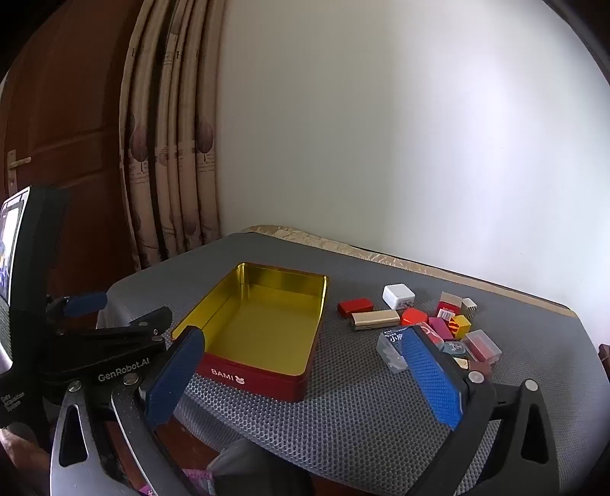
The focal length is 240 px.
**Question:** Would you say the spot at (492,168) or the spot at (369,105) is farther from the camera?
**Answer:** The spot at (369,105).

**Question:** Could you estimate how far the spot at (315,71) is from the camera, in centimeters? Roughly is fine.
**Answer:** ~54 cm.

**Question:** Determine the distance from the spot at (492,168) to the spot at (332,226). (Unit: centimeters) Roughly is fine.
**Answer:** ~51 cm.

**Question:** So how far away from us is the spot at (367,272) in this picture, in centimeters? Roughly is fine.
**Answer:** ~54 cm.

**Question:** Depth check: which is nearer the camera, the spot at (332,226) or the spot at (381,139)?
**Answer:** The spot at (381,139).

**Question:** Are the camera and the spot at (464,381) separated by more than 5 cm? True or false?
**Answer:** True.

